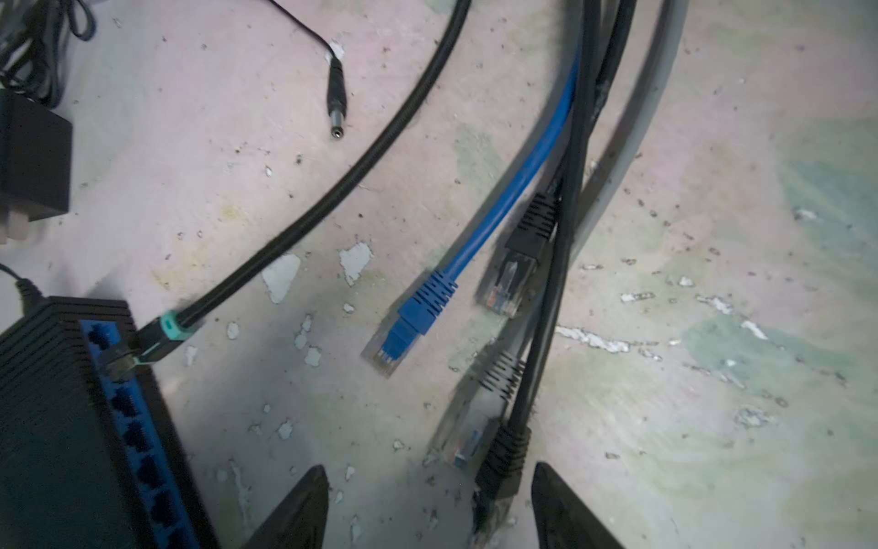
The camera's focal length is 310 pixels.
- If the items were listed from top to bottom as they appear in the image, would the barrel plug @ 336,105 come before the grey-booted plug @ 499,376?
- yes
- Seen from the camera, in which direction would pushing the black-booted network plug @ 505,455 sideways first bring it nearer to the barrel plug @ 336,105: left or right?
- left
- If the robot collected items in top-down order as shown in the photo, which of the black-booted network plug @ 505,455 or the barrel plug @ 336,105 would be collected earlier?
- the barrel plug
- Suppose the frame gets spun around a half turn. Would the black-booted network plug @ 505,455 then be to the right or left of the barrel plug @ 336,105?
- left
